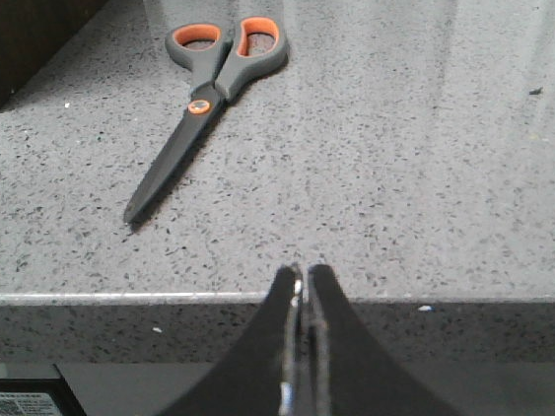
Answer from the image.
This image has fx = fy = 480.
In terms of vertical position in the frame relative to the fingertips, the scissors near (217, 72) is further up.
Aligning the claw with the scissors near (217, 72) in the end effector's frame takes 4.8 centimeters left and 2.5 centimeters up.
